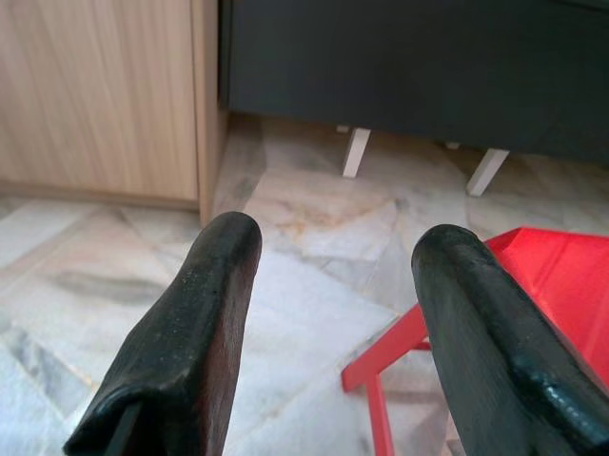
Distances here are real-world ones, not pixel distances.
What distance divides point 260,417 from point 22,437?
34.9 centimetres

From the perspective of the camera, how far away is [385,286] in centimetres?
88.7

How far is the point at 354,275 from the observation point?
2.921 feet

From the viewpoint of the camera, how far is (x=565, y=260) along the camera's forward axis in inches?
14.64

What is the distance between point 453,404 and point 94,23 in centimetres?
68.9

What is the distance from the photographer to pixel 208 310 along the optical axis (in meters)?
0.063

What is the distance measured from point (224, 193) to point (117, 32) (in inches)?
18.69

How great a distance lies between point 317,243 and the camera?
3.083 ft

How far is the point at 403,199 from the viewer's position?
3.670 feet

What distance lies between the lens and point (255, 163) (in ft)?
3.634

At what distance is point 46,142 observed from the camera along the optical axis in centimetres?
71.7

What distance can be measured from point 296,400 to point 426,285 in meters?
0.646

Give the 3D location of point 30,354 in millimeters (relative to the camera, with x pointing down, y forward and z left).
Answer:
(215, 645, 462)

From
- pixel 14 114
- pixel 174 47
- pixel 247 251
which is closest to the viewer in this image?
pixel 247 251

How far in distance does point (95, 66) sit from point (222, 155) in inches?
18.12

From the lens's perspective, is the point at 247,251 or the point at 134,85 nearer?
the point at 247,251

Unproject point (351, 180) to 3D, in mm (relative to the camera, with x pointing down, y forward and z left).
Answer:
(-140, 1139, -135)

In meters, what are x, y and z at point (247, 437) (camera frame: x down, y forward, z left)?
(0.339, 0.618, 0.093)

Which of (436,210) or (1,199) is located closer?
(1,199)

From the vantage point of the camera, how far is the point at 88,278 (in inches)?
29.97

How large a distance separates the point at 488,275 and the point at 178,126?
0.706 metres

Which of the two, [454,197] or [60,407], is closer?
[60,407]

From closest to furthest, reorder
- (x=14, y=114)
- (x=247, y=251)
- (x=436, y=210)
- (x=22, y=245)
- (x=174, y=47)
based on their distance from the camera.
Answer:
(x=247, y=251)
(x=174, y=47)
(x=14, y=114)
(x=22, y=245)
(x=436, y=210)
